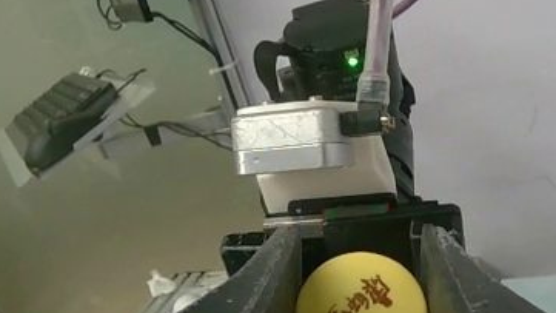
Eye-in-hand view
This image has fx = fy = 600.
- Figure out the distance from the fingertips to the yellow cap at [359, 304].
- roughly 2.7 cm
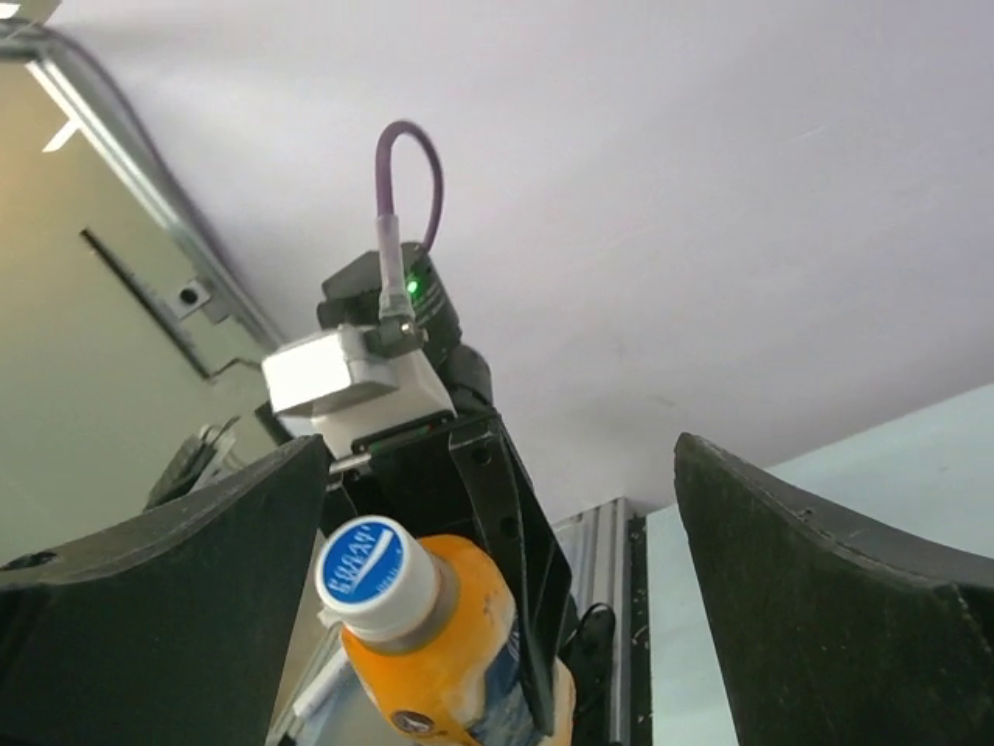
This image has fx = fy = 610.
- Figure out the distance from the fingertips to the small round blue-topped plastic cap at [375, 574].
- roughly 6.0 cm
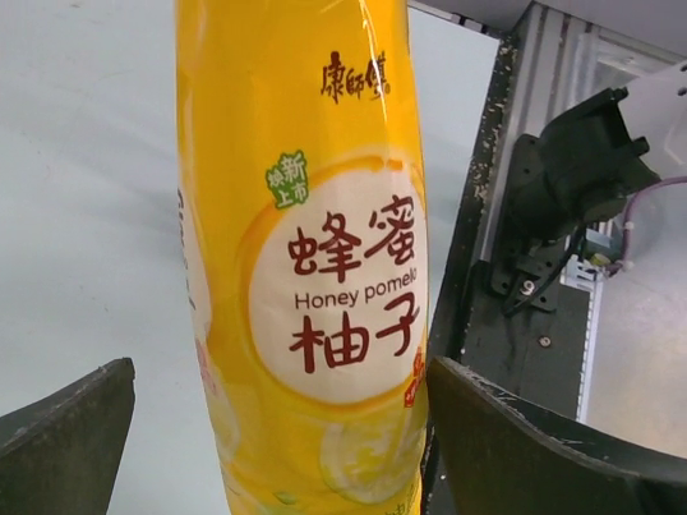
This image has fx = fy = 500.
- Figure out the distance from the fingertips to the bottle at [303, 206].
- roughly 6.3 cm
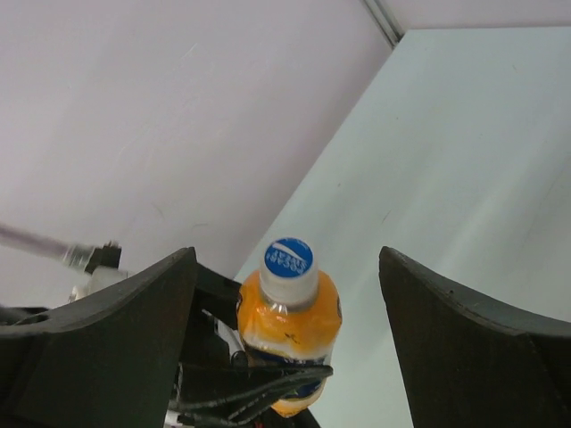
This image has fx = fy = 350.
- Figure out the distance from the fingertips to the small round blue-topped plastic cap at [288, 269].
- roughly 2.9 cm
